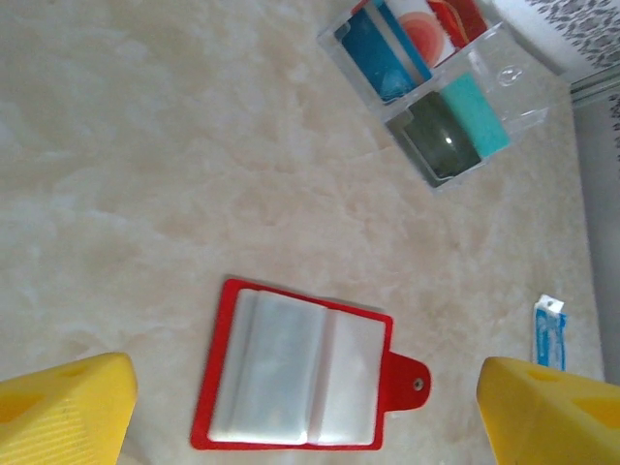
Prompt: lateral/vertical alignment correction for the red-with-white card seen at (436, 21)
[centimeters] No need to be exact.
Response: right by 11, then up by 10

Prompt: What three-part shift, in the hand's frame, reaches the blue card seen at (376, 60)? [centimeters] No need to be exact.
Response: right by 6, then up by 6, then forward by 31

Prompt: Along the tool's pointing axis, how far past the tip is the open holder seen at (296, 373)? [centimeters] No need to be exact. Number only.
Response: 13

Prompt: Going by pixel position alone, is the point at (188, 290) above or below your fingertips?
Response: Above.

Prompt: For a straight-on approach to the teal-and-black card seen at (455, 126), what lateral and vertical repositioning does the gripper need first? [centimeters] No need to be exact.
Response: right by 14, then up by 1

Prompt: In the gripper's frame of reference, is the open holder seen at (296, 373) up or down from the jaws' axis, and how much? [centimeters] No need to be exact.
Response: down by 13

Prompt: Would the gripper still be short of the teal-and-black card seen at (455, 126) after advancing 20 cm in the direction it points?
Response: Yes.

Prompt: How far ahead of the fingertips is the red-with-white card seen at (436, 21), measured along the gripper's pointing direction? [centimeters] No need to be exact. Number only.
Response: 31

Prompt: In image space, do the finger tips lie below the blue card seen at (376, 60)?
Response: Yes.

